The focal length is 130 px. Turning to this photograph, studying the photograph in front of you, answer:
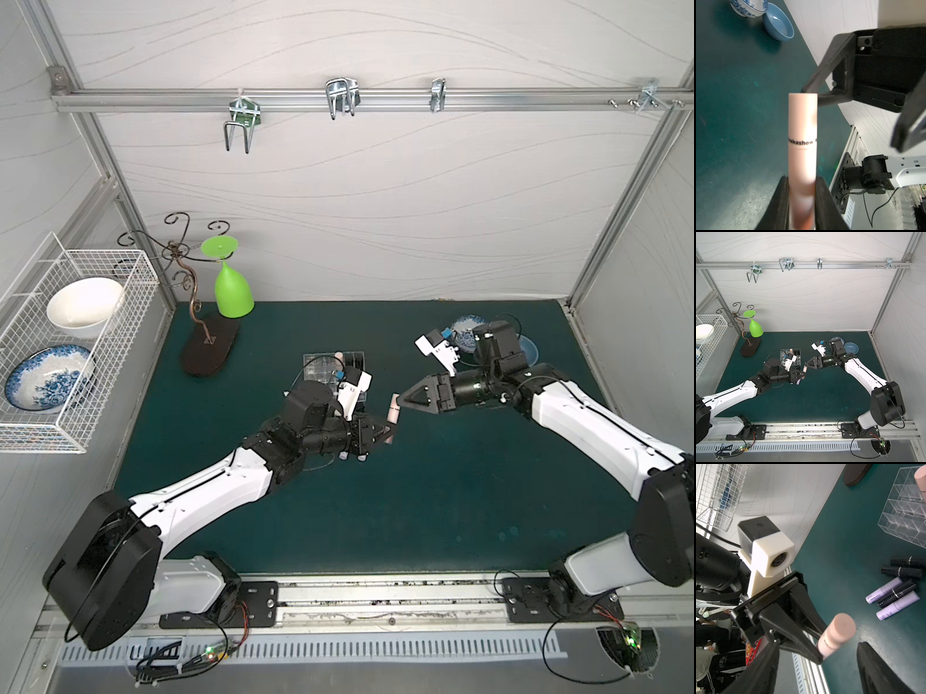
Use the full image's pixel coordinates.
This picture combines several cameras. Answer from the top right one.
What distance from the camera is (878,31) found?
0.114m

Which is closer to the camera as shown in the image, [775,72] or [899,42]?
[899,42]

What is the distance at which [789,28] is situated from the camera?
0.445 m

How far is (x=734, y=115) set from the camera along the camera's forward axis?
9.43 inches

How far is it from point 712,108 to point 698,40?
130 millimetres

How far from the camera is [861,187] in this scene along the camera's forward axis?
0.424 metres

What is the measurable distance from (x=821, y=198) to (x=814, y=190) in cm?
1.0

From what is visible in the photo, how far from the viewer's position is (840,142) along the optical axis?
0.534m

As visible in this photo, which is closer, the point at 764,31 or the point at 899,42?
the point at 899,42

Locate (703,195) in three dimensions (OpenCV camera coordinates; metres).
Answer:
(-0.153, 0.106, 0.174)

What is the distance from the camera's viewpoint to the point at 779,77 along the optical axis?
375mm

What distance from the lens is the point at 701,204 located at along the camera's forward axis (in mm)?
170

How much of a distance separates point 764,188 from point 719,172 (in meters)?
0.086

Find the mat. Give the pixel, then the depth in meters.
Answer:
(700, 79), 0.212 meters

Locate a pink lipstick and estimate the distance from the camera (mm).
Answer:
(802, 139), 76 mm

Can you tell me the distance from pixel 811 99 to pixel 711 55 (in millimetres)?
276

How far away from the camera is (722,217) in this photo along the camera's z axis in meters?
0.184

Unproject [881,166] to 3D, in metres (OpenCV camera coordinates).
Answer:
(0.199, 0.138, 0.387)

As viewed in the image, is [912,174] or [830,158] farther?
[830,158]
